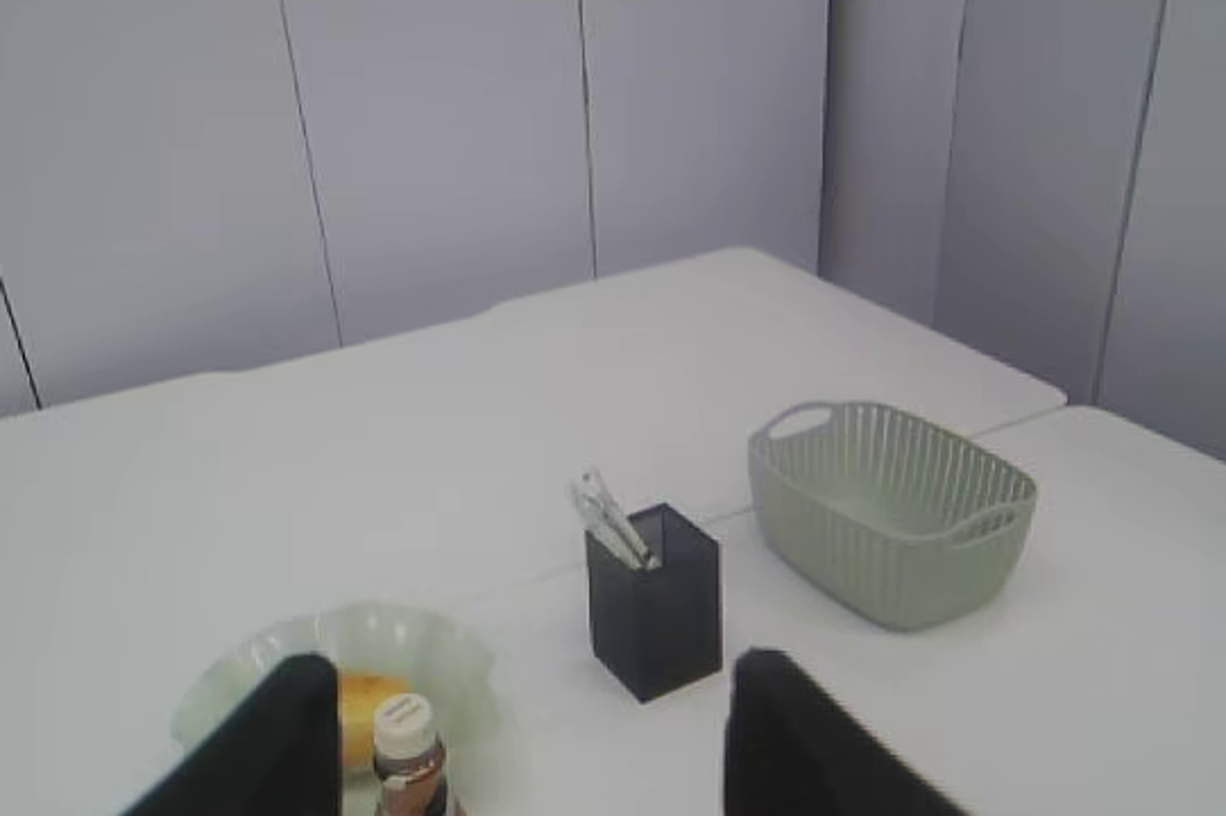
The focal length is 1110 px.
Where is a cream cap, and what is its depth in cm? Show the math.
Position in the image: (404, 726)
Edges: (405, 694), (405, 760)
Apparent size = 760 - 694 = 66 px
Real size ≈ 3.1 cm
Distance = focal length × real size / apparent size = 1110 × 3.1 / 66 = 52.1 cm
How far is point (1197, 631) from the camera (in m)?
0.79
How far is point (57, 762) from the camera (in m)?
0.76
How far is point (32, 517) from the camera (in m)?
1.06
